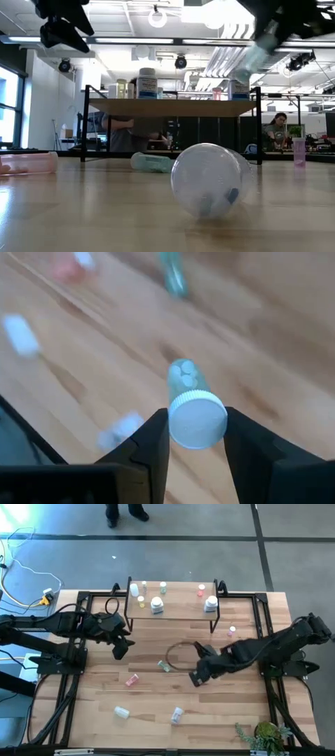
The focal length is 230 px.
### Quick one: depth of the bottle near <188, 403> (inches)? Format: JSON
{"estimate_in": 3.6}

### Give the 3D distance separating the bottle near <188, 403> and the point at <259, 402>. Report lengths in inches. Format: JSON
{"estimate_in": 7.4}

### Tell me the distance from the viewpoint to the point at <54, 325>. Report lengths in inches. Format: JSON
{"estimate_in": 14.2}

### is the camera less than 6 inches away from the point at <261, 348>
Format: JSON
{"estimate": false}

### Guess how far the point at <277, 274> is from the lens. Report lengths in inches. Format: JSON
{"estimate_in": 9.2}

### Camera-to-point at <259, 402> range (inches)? Format: JSON
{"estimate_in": 9.9}

